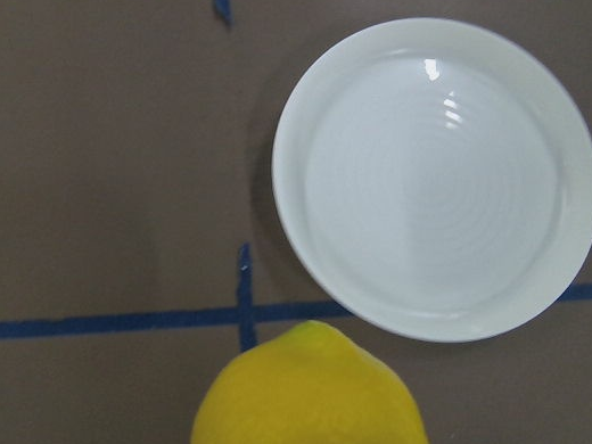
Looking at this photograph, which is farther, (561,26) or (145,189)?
(561,26)

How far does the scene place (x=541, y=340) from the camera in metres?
0.315

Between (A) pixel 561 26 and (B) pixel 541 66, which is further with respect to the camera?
(A) pixel 561 26

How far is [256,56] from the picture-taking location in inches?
12.32

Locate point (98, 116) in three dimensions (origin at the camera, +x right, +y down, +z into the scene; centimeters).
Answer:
(-11.2, -6.0, 29.6)

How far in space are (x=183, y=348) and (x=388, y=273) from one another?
0.121m

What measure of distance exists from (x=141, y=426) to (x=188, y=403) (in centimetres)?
2.7

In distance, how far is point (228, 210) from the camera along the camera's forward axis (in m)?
0.300

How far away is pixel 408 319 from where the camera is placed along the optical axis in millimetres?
296

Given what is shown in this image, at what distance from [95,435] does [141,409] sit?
0.027 metres

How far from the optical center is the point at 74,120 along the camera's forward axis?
0.966 feet

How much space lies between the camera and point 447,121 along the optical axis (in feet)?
1.049

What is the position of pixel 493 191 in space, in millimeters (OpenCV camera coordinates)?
(116, -18, 318)

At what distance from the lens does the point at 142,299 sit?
0.288 m

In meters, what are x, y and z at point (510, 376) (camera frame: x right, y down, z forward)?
(0.123, 0.089, 0.310)

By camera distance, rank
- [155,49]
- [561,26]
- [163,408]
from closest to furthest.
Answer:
[163,408] < [155,49] < [561,26]

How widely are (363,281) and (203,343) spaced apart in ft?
0.312

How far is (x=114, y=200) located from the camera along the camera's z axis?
0.292m

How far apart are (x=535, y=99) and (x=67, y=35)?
27.6 centimetres

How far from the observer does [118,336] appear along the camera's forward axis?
0.284 meters

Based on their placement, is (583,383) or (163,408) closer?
(163,408)

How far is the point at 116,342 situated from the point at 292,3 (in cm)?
22.1

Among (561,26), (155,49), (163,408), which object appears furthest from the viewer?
(561,26)
